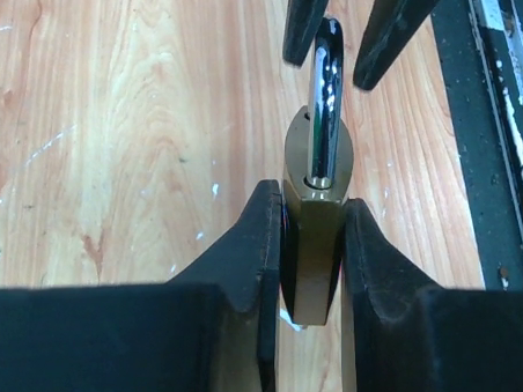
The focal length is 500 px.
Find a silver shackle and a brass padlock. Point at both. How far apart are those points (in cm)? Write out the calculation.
Silver shackle: at (329, 43), depth ≈ 10.6 cm
Brass padlock: at (318, 148), depth ≈ 11.0 cm
Gap across the image ≈ 2.2 cm
Depth gap = 11.0 − 10.6 = 0.4 cm
Distance = √(gap across the image² + depth gap²) = √(2.2² + 0.4²) = 2.2 cm
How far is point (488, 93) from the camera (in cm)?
31.1
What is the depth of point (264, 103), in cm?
29.4
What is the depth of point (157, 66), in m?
0.303
